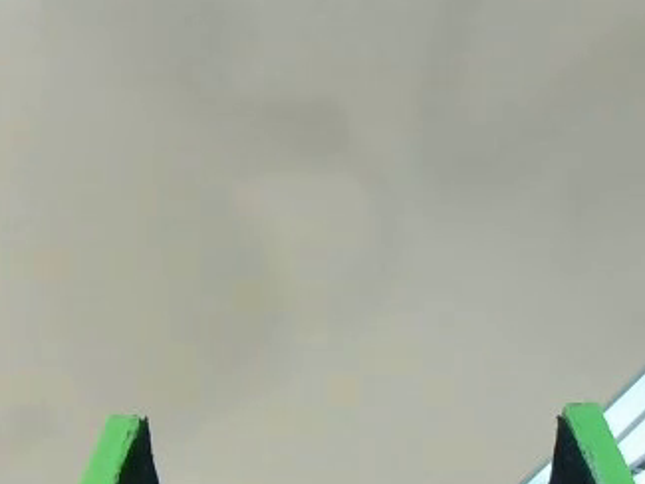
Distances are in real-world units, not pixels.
point-to-point distance pixel [465, 342]–pixel [421, 465]: 2.6 in
real distance pixel [44, 338] to pixel [38, 118]: 4.1 in
Euclidean pixel [463, 445]–pixel [421, 88]: 6.9 in
range to pixel [463, 445]: 13.6 in
pixel [44, 338] depth (from camera): 13.0 in
measured depth of pixel [493, 340]: 13.4 in
